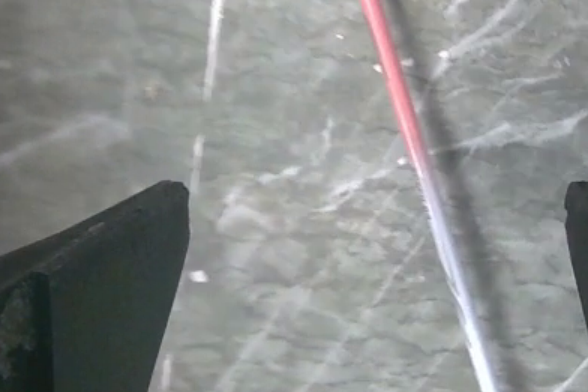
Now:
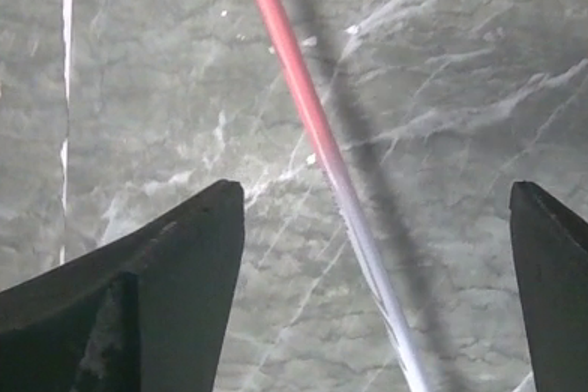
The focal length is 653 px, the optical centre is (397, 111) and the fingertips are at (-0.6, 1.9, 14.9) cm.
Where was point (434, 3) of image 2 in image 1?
[512, 35]
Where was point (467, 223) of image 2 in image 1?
[531, 224]
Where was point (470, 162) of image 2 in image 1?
[536, 171]
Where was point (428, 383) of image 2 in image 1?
[490, 368]
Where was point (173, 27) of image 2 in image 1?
[297, 46]
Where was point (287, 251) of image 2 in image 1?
[375, 239]
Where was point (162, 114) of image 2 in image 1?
[281, 117]
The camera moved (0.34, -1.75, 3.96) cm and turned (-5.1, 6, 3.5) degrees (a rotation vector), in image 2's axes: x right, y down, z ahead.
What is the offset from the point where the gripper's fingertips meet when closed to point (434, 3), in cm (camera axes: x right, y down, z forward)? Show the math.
Match in image 1: (512, 35)
Lens distortion: small
Without the rotation = (512, 35) rotated by (5.1, -6, -3.5) degrees = (437, -28)
Parallax in y = -28 − 3 = -31 px
Pixels from centre = -28 − 111 = -139 px
Depth = (focal length × move down − pixels from centre × move ahead) / parallax = (653 × (-1.75) − (-139) × 3.96) / (-31) = (-1142.75 − (-550.44)) / (-31) = -592.31 / (-31) = 19.1 cm
Right of the camera = (x − centre x) × depth / focal length = (434 − 397) × 19.1 / 653 = 1.1 cm
Down from the camera = (y − centre y) × depth / focal length = (3 − 111) × 19.1 / 653 = -3.2 cm
Offset = (right, down, depth) − fingertips = (1.1, -3.2, 19.1) − (-0.6, 1.9, 14.9) = (1.7, -5.1, 4.2) cm
Would the fingertips close on that exact spot? no
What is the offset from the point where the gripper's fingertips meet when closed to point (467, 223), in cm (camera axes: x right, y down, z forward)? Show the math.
Match in image 1: (531, 224)
Lens distortion: small
Without the rotation = (531, 224) rotated by (5.1, -6, -3.5) degrees = (465, 157)
Parallax in y = 157 − 223 = -66 px
Pixels from centre = 157 − 111 = 46 px
Depth = (focal length × move down − pixels from centre × move ahead) / parallax = (653 × (-1.75) − 46 × 3.96) / (-66) = (-1142.75 − 182.16) / (-66) = -1324.91 / (-66) = 20.1 cm
Right of the camera = (x − centre x) × depth / focal length = (467 − 397) × 20.1 / 653 = 2.2 cm
Down from the camera = (y − centre y) × depth / focal length = (223 − 111) × 20.1 / 653 = 3.4 cm
Offset = (right, down, depth) − fingertips = (2.2, 3.4, 20.1) − (-0.6, 1.9, 14.9) = (2.8, 1.5, 5.2) cm
Would the fingertips close on that exact spot? no
